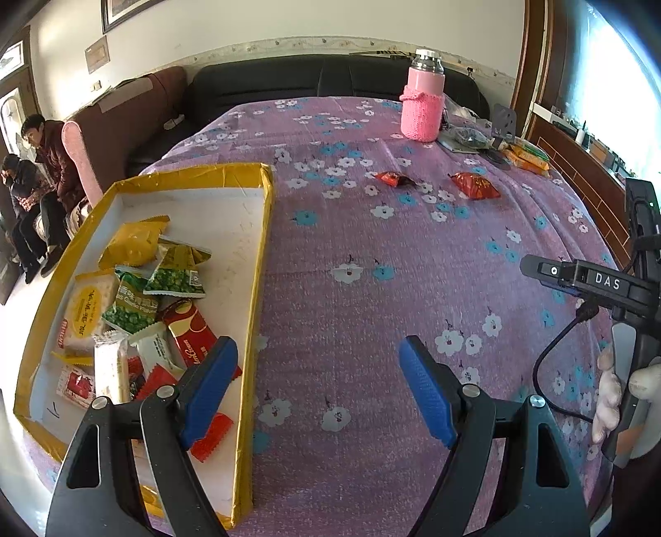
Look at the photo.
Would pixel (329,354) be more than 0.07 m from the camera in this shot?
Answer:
Yes
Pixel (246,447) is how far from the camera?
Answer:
About 0.11 m
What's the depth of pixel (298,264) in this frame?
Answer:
About 0.23 m
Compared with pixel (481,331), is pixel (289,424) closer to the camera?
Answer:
Yes
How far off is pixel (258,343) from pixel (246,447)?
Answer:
About 0.08 m
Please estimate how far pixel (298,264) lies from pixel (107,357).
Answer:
About 0.18 m
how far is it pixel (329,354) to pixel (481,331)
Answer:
About 0.13 m
